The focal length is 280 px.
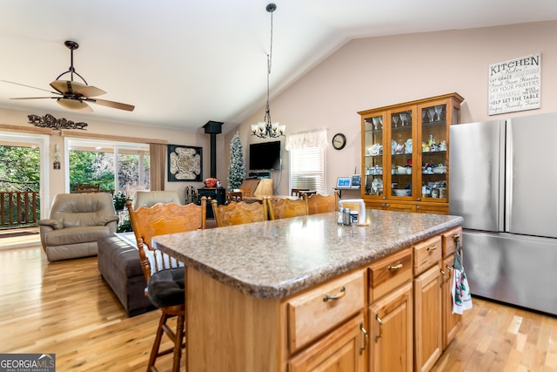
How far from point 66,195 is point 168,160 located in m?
2.28

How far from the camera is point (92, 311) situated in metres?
2.58

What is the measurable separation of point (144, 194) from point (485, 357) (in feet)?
17.0

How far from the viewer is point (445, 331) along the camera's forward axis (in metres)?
1.80

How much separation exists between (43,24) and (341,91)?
4.11 meters

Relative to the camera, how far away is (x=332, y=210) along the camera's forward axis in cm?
287

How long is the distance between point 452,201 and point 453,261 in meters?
1.33

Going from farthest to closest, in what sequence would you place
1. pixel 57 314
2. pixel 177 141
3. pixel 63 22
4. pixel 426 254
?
1. pixel 177 141
2. pixel 63 22
3. pixel 57 314
4. pixel 426 254

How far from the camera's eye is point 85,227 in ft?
14.4

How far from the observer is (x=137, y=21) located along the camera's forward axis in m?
3.43

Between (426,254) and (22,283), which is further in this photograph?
(22,283)

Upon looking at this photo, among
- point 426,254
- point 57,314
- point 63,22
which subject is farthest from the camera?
point 63,22

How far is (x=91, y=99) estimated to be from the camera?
339cm

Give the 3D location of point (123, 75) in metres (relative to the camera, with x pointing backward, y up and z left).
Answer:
(-4.39, 1.75, 2.46)

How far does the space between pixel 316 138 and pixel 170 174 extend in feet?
12.2

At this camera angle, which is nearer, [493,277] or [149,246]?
[149,246]

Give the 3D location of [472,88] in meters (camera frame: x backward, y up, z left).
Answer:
(-3.38, 1.19, -2.36)

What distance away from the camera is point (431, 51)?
3.73 metres

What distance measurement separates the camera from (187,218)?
177 centimetres

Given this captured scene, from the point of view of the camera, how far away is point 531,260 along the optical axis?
8.28 feet

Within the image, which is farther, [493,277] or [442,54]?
[442,54]

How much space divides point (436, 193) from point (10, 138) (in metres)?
7.06

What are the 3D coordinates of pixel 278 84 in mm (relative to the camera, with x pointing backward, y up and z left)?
(-5594, 2050, -9)
